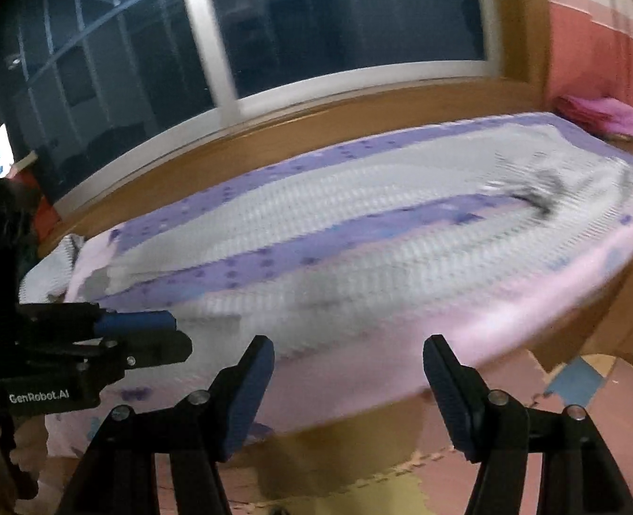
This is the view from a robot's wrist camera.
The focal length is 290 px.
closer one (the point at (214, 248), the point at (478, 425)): the point at (478, 425)
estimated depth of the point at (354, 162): 439 millimeters
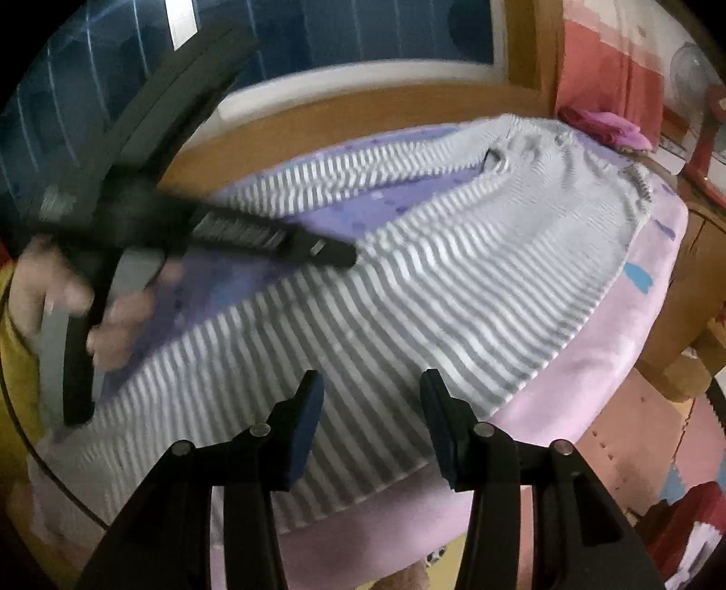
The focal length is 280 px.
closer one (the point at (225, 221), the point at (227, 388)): the point at (225, 221)
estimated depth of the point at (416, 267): 155 millimeters
